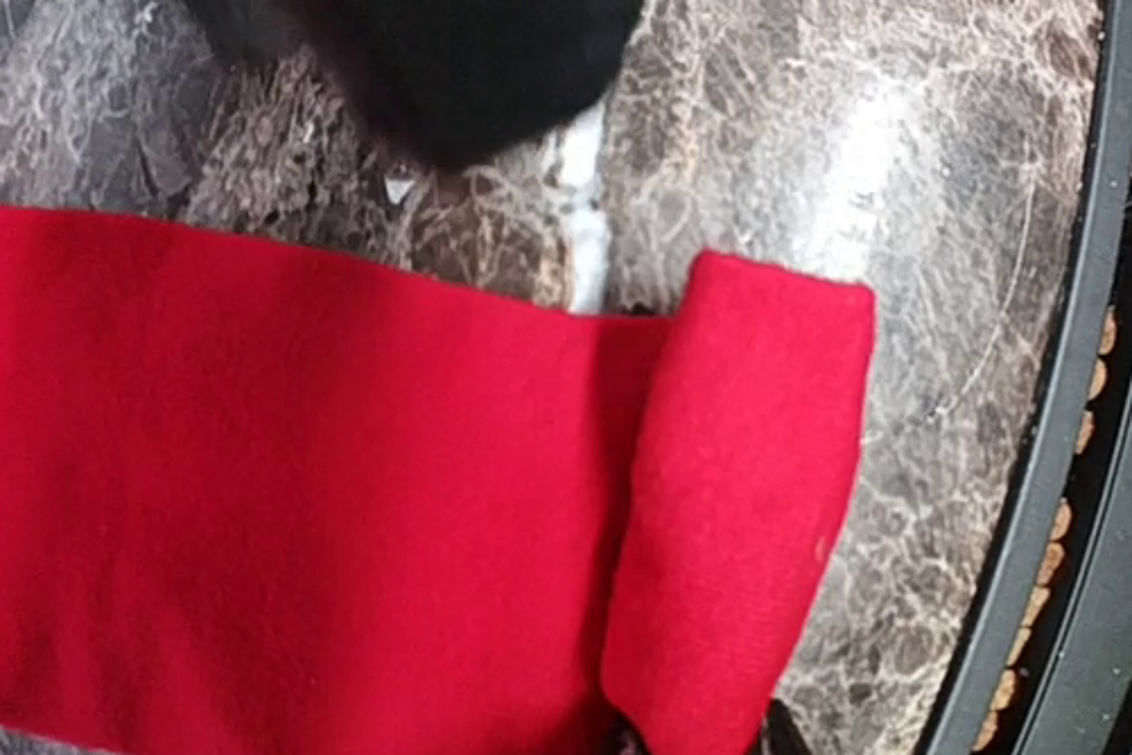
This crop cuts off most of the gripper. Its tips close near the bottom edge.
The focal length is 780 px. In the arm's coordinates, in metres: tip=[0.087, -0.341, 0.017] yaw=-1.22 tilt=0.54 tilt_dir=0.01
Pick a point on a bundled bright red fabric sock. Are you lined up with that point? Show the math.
Bundled bright red fabric sock: at (349, 534)
Going straight down, the gripper lands at: (700, 726)
Error right in the image ≈ -0.043 m
Error up in the image ≈ 0.026 m
Image right, in the arm's axes = (cos(yaw), sin(yaw)) = (cos(-1.22), sin(-1.22)) = (0.344, -0.939)
Image up, in the arm's axes = (-sin(yaw), cos(yaw)) = (0.939, 0.344)
Move = error right × image right + error up × image up = -0.043 × (0.344, -0.939) + 0.026 × (0.939, 0.344) = (0.010, 0.049) m
Target = tip + move = (0.087, -0.341) + (0.010, 0.049) = (0.097, -0.292) m
Distance to move = √(0.010² + 0.049²) = 0.050 m
Lined up (within 0.02 m)? 0.050 ≥ 0.02, so no
